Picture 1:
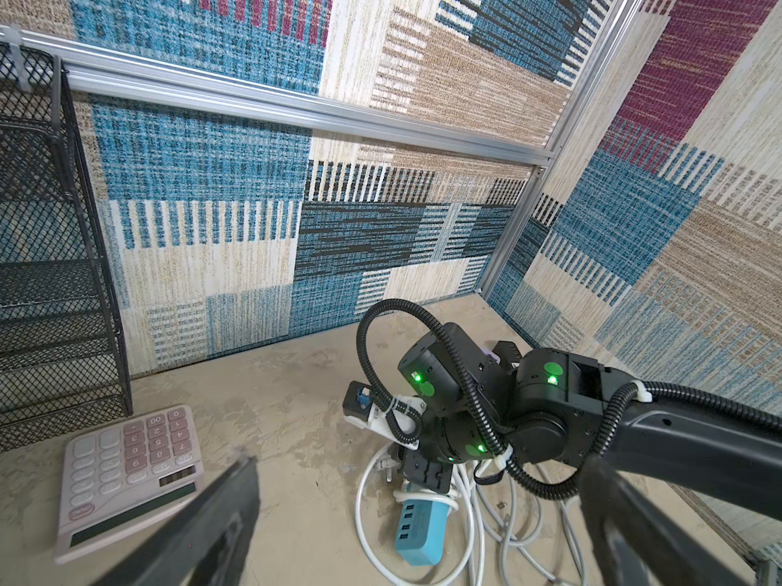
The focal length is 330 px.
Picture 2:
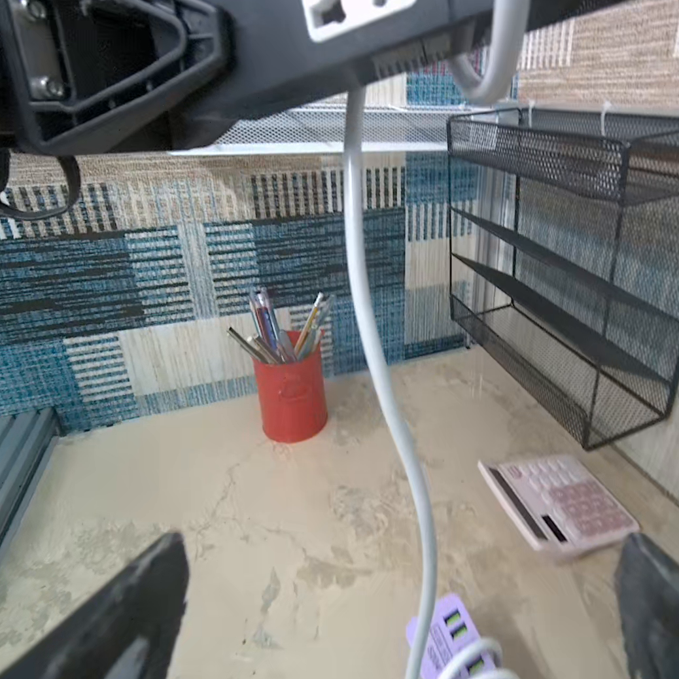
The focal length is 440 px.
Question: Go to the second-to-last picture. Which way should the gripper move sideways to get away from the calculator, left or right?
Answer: right

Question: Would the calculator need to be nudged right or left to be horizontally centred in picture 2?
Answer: left

